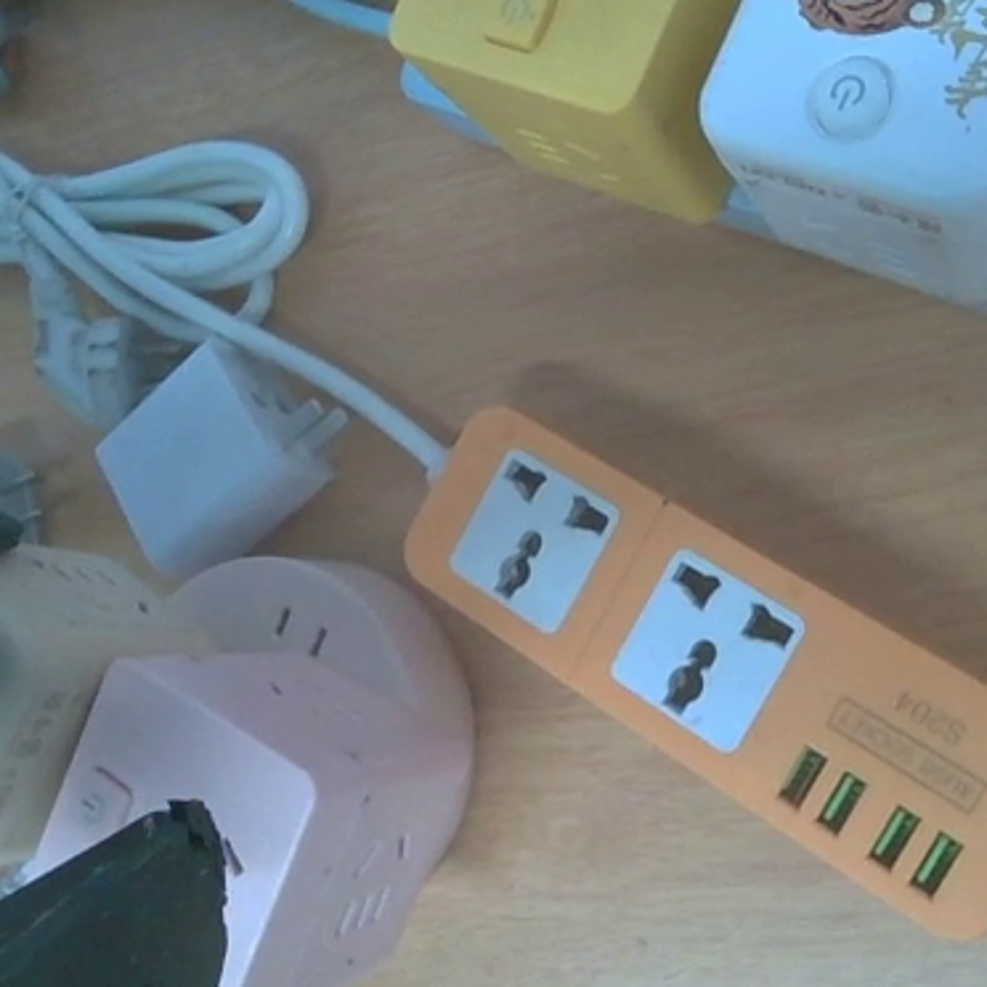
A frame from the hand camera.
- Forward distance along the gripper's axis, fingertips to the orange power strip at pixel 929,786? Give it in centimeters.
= 9.3
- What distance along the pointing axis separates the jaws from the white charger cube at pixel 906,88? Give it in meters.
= 0.111
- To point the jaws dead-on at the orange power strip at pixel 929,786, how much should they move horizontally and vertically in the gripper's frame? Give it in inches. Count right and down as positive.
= (+2.3, +2.7)
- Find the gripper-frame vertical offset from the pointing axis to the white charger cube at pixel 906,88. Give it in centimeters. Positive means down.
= -6.0
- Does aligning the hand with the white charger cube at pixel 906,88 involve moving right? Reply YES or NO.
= YES.
